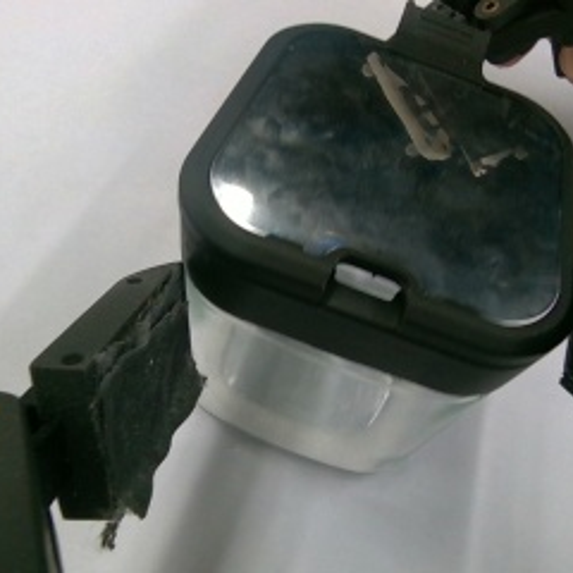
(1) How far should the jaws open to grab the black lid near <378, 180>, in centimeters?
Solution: 7.1 cm
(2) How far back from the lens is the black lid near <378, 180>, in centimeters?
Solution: 10.2 cm
